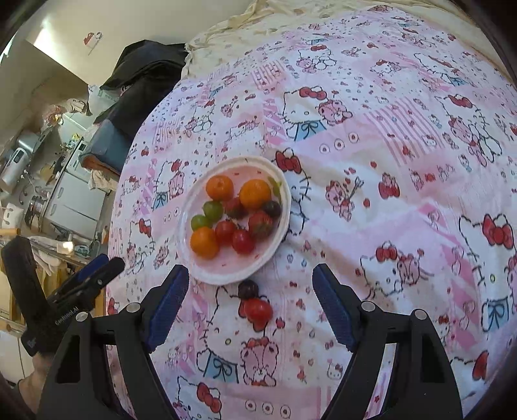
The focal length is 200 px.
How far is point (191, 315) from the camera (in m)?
0.261
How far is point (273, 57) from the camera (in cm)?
41.3
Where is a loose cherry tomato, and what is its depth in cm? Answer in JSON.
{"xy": [257, 310], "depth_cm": 20.1}
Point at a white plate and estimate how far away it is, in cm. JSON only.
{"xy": [206, 275], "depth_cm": 25.8}
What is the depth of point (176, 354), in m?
0.213
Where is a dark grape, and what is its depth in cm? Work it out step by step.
Position in the image: (247, 288)
Endpoints: (237, 289), (258, 289)
Size in the image = 258 - 237 = 21 px
True size ~ 2.5 cm
Depth = focal length * true size / size in the image = 200 * 2.5 / 21 = 23.8 cm
